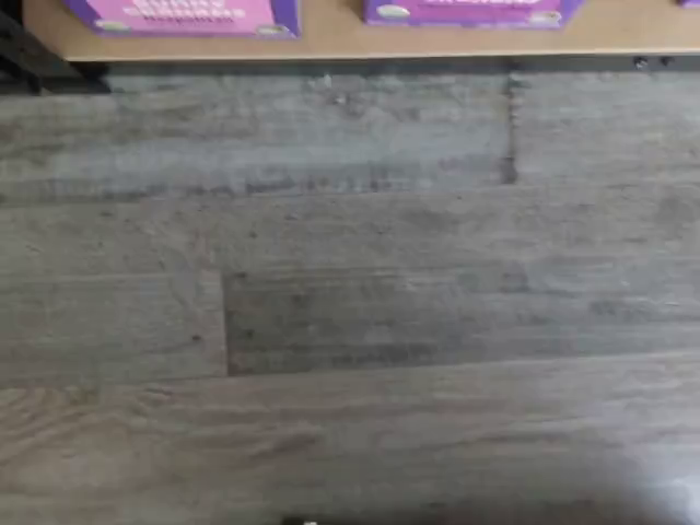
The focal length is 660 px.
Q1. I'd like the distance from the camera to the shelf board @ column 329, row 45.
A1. 18 inches.

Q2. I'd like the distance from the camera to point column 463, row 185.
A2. 21 inches.

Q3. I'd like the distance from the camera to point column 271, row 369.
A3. 21 inches.

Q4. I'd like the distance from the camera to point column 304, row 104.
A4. 21 inches.

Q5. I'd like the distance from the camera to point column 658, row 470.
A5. 21 inches.

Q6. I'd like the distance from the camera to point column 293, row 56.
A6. 18 inches.

